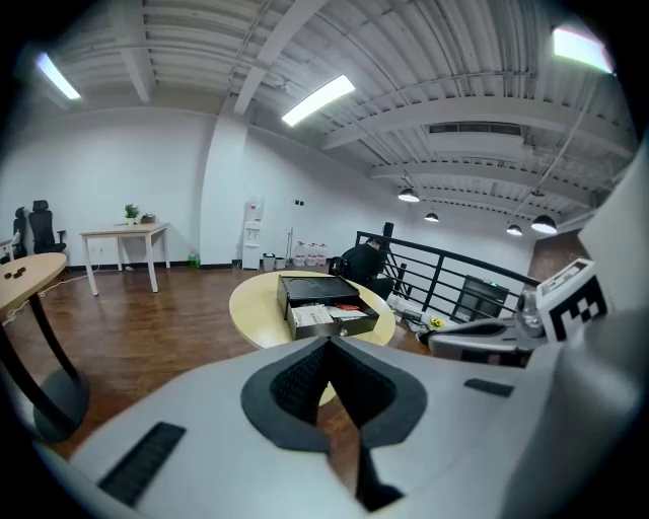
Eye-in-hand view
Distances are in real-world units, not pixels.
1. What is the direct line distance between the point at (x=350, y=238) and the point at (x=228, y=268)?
I get 3.09 meters.
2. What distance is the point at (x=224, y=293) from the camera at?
The depth is 1.69 meters.
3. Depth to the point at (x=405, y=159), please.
I'd say 3.08 meters.
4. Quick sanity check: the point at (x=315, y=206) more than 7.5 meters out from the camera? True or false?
False.
